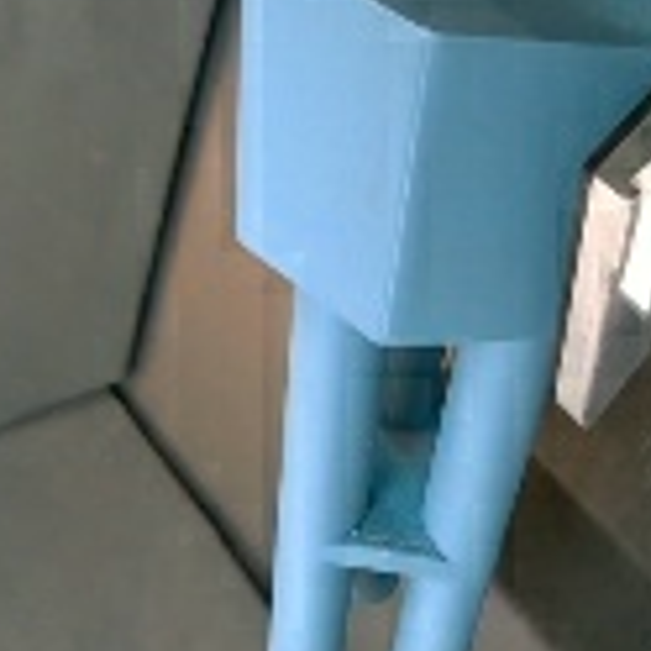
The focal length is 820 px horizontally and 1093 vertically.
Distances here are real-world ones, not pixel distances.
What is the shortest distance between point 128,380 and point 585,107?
399mm

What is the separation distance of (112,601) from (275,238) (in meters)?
0.334

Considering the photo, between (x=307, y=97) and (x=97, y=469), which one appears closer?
(x=307, y=97)

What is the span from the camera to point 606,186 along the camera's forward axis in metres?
0.114

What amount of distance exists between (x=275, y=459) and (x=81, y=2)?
0.613 ft

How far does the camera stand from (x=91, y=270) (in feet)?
1.494

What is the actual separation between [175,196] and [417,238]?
0.325 metres

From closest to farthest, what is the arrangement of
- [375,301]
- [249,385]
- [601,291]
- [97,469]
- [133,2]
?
[601,291]
[375,301]
[133,2]
[249,385]
[97,469]

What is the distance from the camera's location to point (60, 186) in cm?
43.7

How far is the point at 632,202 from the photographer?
0.367 ft

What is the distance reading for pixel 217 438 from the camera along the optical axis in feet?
1.467

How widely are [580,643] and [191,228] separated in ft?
0.836

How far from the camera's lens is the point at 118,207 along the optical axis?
17.36 inches

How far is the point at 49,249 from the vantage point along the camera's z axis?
0.451 meters

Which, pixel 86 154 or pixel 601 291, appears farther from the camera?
pixel 86 154

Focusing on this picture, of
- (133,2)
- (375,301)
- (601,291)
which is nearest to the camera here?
(601,291)

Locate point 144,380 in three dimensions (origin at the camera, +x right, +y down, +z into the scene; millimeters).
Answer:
(-102, 24, 481)

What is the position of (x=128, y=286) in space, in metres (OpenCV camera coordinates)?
(-0.105, -0.015, 0.459)

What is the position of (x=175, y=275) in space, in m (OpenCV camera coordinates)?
(-0.079, -0.020, 0.453)

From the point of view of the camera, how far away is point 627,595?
11.42 inches

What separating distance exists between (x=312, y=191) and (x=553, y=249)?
43mm

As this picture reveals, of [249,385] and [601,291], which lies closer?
[601,291]

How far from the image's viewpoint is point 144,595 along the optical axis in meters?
0.445
